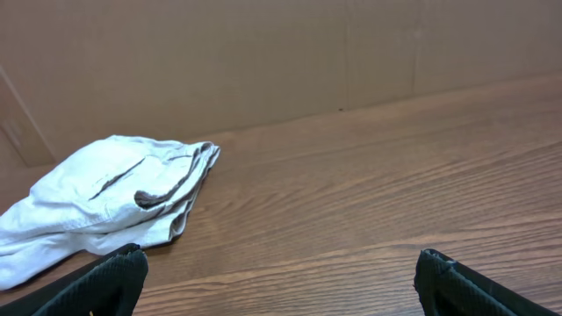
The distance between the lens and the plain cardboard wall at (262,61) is 56.7 cm.
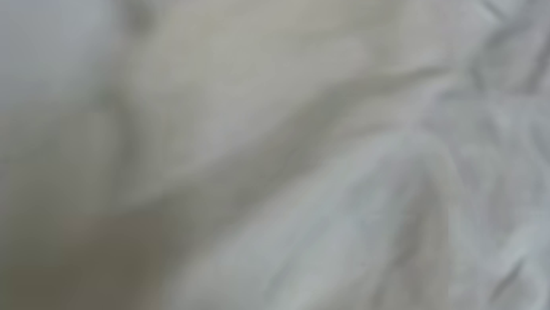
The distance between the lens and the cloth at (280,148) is 23.4 cm.
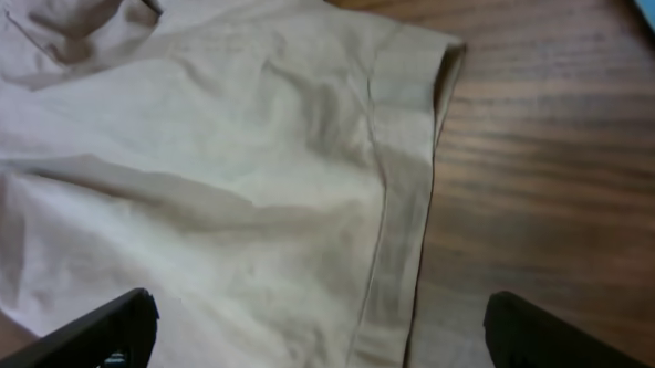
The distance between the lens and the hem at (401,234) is 17.5 cm.
